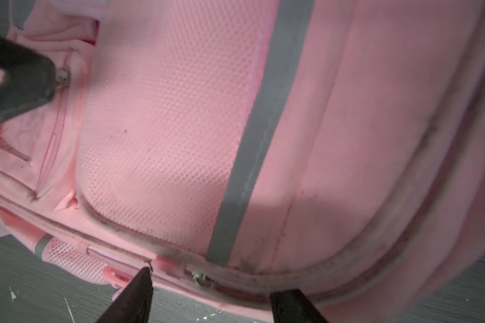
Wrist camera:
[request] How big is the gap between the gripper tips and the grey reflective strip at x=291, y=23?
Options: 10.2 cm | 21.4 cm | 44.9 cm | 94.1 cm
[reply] 10.2 cm
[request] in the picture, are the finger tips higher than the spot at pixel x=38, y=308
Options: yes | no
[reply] yes
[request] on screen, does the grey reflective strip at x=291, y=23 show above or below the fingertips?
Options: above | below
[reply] above
